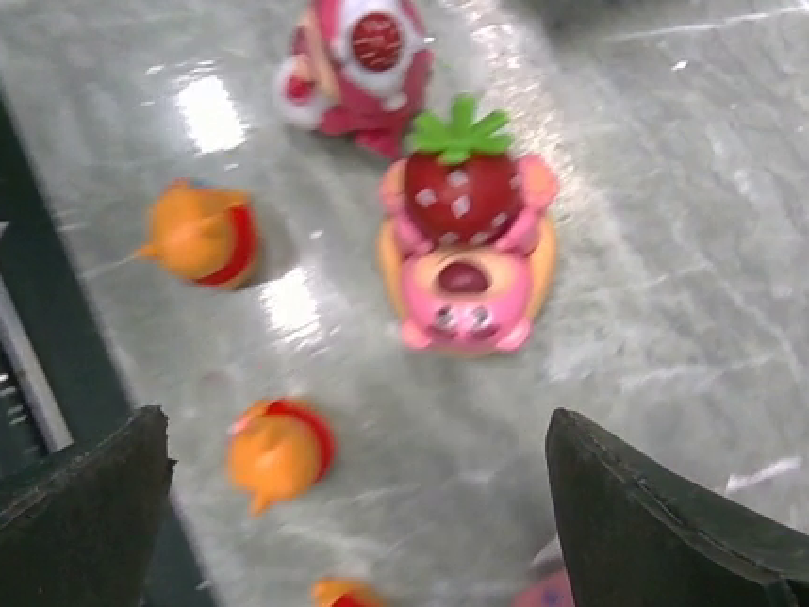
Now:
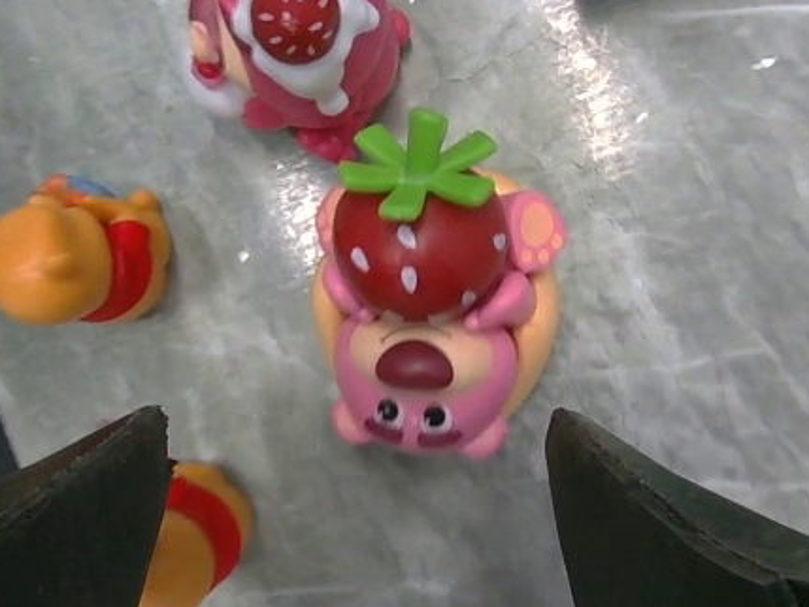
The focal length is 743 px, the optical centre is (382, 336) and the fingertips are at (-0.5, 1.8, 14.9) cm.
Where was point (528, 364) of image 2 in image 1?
[539, 284]
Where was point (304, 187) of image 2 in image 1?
[359, 180]
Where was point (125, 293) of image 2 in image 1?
[237, 259]
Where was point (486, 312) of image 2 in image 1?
[511, 234]
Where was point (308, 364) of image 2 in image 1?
[372, 311]
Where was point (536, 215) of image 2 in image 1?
[536, 172]
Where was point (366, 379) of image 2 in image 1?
[427, 295]
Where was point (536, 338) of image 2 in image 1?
[543, 264]
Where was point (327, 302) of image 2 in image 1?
[390, 250]
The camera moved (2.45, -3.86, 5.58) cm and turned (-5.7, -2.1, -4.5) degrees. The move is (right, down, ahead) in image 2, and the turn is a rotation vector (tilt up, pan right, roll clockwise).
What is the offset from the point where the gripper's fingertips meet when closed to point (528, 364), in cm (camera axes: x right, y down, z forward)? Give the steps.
Match in image 1: (539, 284)
Lens distortion: small
Without the rotation = (539, 284) rotated by (5.7, 2.1, 4.5) degrees = (576, 222)
Disparity in y = 222 - 364 = -142 px
Pixels from centre = 222 - 336 = -114 px
Depth = (focal length * move down - pixels from centre * move ahead) / disparity = (743 * (-3.86) - (-114) * 5.58) / (-142) = (-2867.98 - (-636.12)) / (-142) = -2231.86 / (-142) = 15.7 cm
Right of the camera = (x - centre x) * depth / focal length = (528 - 382) * 15.7 / 743 = 3.1 cm
Down from the camera = (y - centre y) * depth / focal length = (364 - 336) * 15.7 / 743 = 0.6 cm
From the fingertips = (right, down, depth) - fingertips = (3.1, 0.6, 15.7) - (-0.5, 1.8, 14.9) = (3.6, -1.2, 0.8) cm
Is that point where the fingertips would close? maybe
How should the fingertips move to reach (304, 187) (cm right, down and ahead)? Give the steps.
Match in image 1: (359, 180)
Lens distortion: small
Without the rotation = (359, 180) rotated by (5.7, 2.1, 4.5) degrees = (402, 101)
Disparity in x = 402 - 304 = 98 px
Pixels from centre = 402 - 382 = 20 px
Depth = (focal length * move right - pixels from centre * move ahead) / disparity = (743 * 2.45 - 20 * 5.58) / 98 = (1820.35 - 111.6) / 98 = 1708.75 / 98 = 17.4 cm
Right of the camera = (x - centre x) * depth / focal length = (304 - 382) * 17.4 / 743 = -1.8 cm
Down from the camera = (y - centre y) * depth / focal length = (187 - 336) * 17.4 / 743 = -3.5 cm
From the fingertips = (right, down, depth) - fingertips = (-1.8, -3.5, 17.4) - (-0.5, 1.8, 14.9) = (-1.3, -5.3, 2.5) cm
Is that point where the fingertips would close? no
